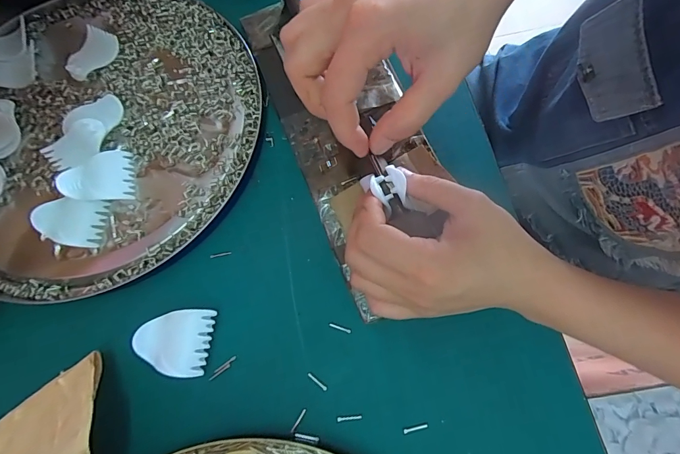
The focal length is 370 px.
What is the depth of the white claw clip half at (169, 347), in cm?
24.9
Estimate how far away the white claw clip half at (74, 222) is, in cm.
27.3
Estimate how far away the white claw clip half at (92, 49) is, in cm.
31.3
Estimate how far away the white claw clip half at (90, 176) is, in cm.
27.9
